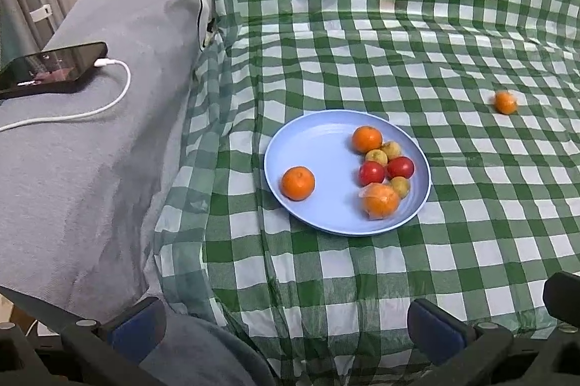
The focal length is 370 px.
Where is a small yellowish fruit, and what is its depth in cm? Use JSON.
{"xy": [375, 156], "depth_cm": 43.3}
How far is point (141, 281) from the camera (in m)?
0.334
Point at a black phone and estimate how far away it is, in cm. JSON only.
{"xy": [53, 70], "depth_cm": 31.5}
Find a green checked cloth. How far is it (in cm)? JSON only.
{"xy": [403, 0], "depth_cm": 65.2}
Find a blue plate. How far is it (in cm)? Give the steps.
Pixel: (314, 142)
Opposite edges: (265, 173), (429, 173)
Apparent span = 429 − 265 = 164 px
True span ≈ 19.4 cm
Distance from the camera = focal length × true span ÷ apparent span = 370 × 19.4 ÷ 164 = 43.8 cm
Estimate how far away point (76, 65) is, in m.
0.315
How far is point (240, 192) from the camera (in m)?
0.424
